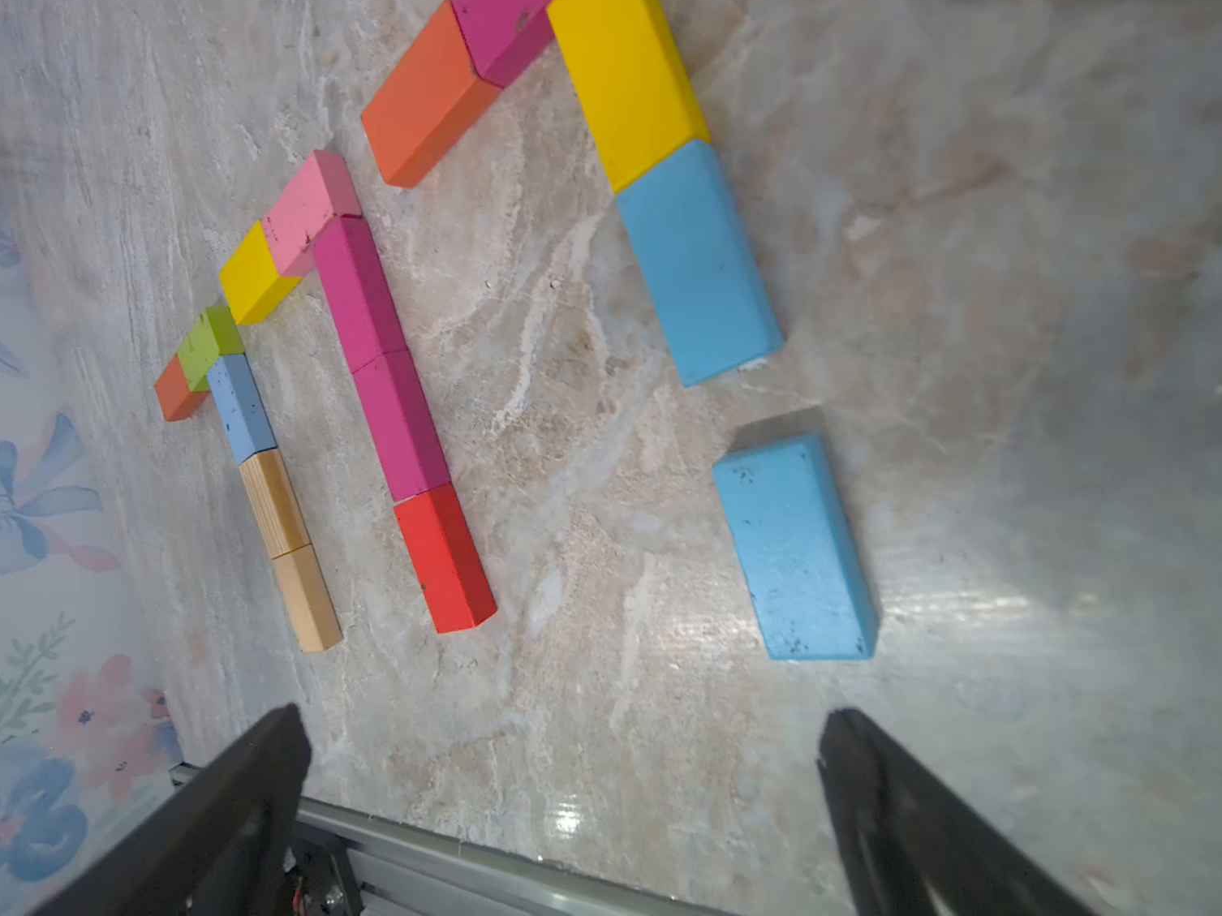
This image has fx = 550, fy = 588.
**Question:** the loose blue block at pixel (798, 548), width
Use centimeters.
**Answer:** About 3.1 cm

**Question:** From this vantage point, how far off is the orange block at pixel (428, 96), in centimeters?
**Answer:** About 19.9 cm

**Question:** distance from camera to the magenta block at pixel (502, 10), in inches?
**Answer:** About 6.9 in

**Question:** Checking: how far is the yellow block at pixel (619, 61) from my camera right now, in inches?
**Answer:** About 6.1 in

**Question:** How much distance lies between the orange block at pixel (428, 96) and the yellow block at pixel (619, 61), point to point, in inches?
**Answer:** About 3.2 in

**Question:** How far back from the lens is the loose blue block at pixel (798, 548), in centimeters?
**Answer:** About 15.2 cm

